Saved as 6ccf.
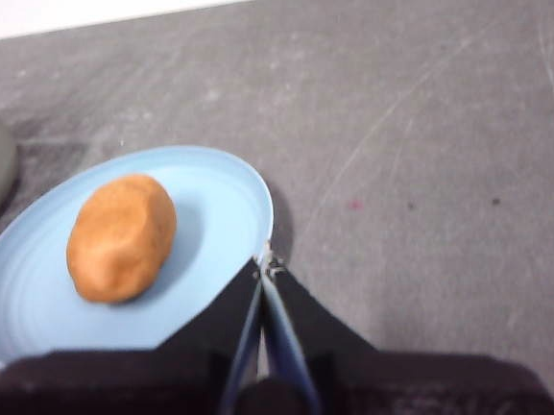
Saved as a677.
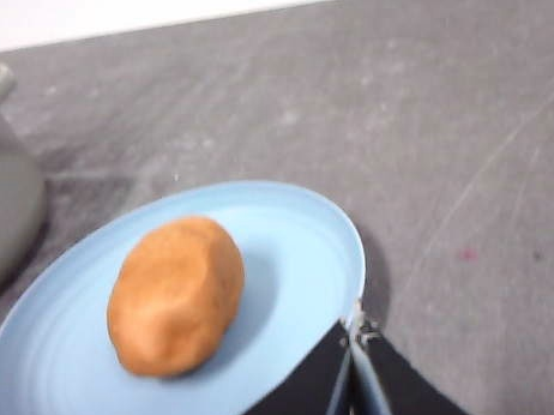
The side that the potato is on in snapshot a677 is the left.
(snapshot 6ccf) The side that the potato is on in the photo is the left.
